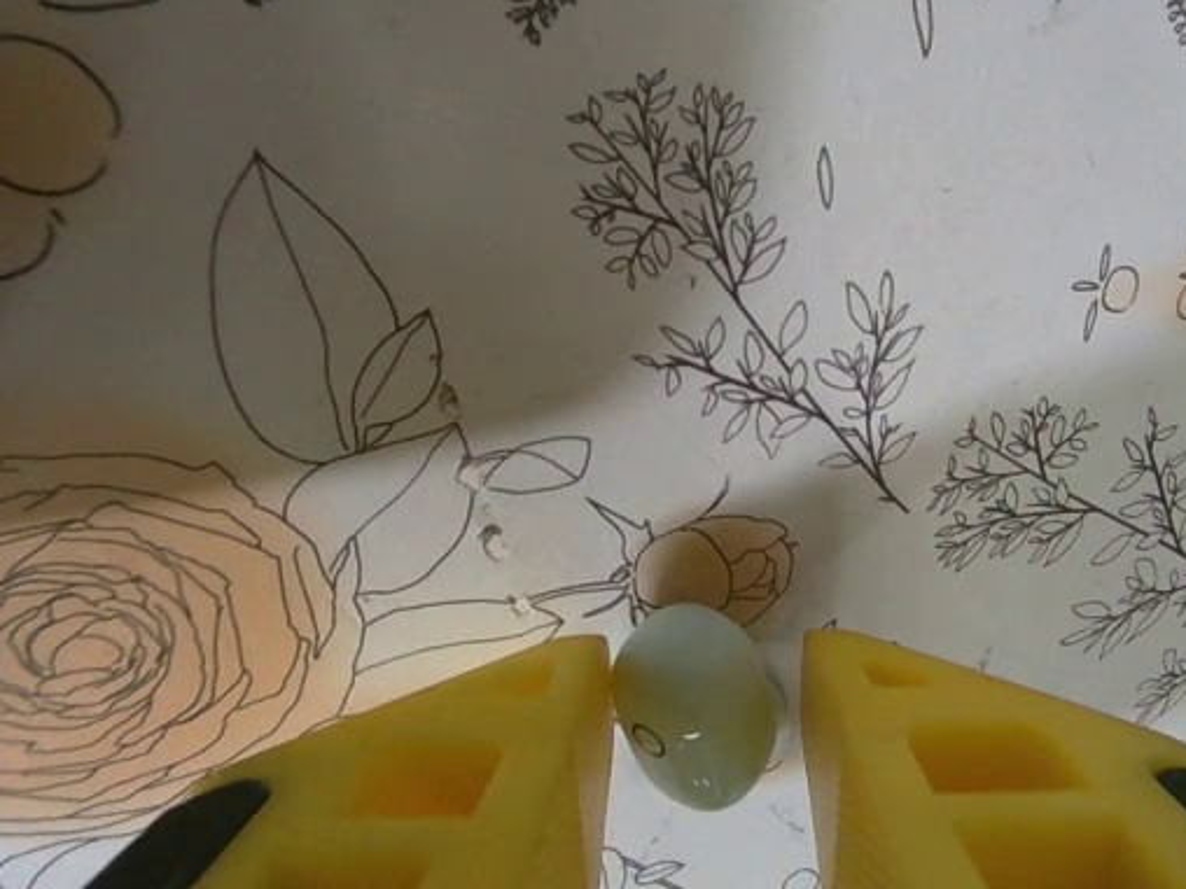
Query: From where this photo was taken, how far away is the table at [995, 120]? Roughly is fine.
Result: Somewhere near 9 cm.
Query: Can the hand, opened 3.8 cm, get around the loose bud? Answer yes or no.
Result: Yes
